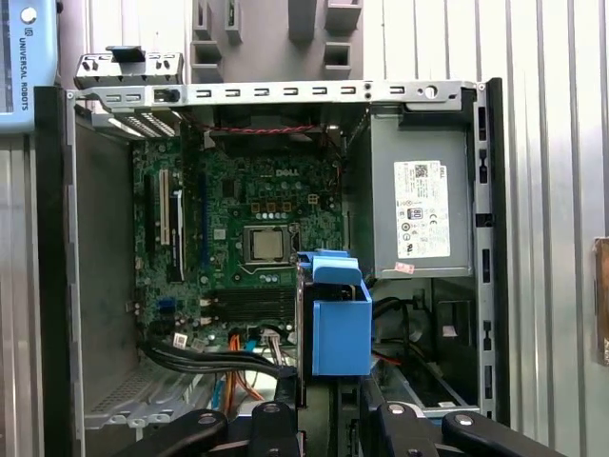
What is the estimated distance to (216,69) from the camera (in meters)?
0.417

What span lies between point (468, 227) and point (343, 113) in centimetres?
14.0

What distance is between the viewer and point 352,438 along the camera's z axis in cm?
13.1

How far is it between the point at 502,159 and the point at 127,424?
362 mm

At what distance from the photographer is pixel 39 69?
0.410 metres

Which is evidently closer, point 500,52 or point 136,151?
point 136,151

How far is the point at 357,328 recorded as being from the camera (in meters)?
0.125

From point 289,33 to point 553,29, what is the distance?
33.0cm

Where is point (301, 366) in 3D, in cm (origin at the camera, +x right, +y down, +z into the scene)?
(-0.1, 4.7, 13.3)

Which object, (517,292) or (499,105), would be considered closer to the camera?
(499,105)

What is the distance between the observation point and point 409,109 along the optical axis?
0.289 meters

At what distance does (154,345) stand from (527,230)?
450 mm

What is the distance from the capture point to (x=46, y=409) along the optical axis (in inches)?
11.01

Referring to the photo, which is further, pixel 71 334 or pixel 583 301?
pixel 583 301

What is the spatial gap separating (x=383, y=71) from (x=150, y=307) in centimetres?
39.8

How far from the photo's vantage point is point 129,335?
0.423m

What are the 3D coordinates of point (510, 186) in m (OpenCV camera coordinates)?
(0.255, -0.058, 0.463)

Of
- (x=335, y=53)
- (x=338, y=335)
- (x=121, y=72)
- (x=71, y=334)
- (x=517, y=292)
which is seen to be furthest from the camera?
(x=517, y=292)

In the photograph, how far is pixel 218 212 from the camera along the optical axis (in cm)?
43.8

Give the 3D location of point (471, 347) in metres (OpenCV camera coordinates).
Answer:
(0.138, 0.094, 0.309)

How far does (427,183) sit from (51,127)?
11.53 inches

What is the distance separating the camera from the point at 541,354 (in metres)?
0.464

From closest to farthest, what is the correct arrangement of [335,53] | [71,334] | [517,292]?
[71,334] → [335,53] → [517,292]
